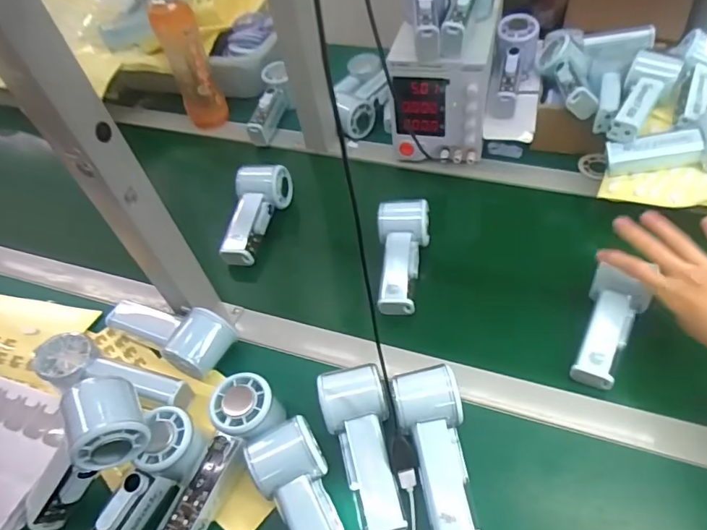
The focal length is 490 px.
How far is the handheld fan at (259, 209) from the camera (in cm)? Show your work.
Edges: (269, 165), (246, 266)
Real size ≈ 13.7 cm
Size in pixels = √((269 - 246)² + (266 - 165)²) = 104 px
Distance from the camera = focal length · real size / size in pixels = 490 · 13.7 / 104 = 64.5 cm
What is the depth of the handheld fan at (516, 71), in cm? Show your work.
Edges: (509, 14), (508, 117)
Real size ≈ 14.5 cm
Size in pixels = √((509 - 508)² + (117 - 14)²) = 103 px
Distance from the camera = focal length · real size / size in pixels = 490 · 14.5 / 103 = 69.0 cm
